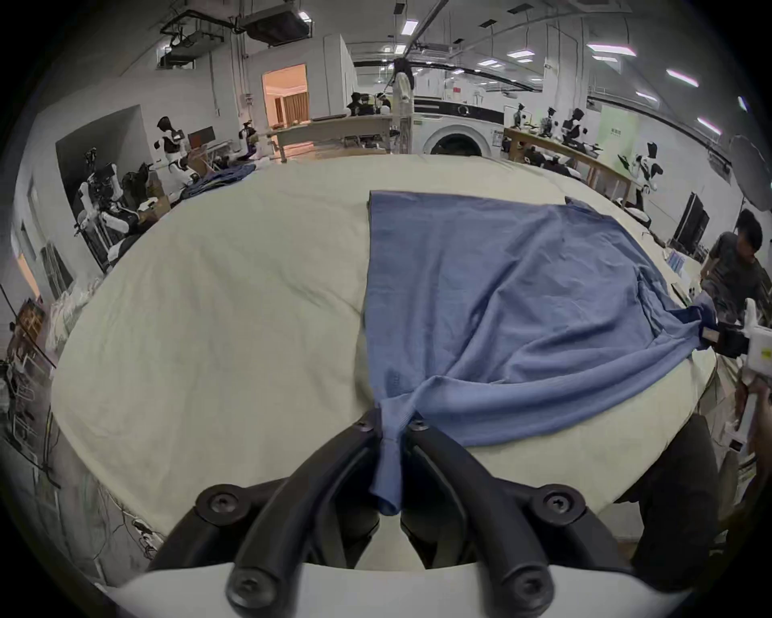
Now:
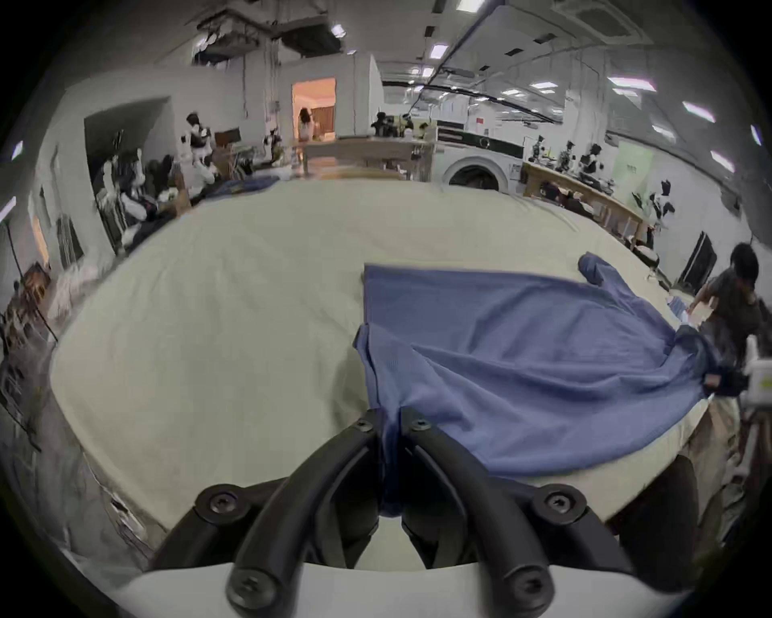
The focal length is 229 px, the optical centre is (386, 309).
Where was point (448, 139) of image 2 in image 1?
[426, 109]
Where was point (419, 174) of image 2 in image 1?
[399, 150]
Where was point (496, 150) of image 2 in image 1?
[476, 117]
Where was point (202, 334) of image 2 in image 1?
[192, 331]
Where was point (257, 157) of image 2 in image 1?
[233, 152]
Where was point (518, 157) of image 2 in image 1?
[499, 122]
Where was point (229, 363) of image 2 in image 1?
[222, 356]
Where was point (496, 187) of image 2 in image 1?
[479, 154]
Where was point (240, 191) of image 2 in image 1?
[218, 184]
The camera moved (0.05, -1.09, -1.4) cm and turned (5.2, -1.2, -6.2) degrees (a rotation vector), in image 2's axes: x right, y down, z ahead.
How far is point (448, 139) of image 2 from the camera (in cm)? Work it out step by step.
Same point in image 1: (426, 109)
Lens distortion: too large to triangulate
Estimated depth ≈ 105.9 cm
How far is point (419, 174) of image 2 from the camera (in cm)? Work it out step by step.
Same point in image 1: (399, 150)
Lens distortion: too large to triangulate
Estimated depth ≈ 138.2 cm
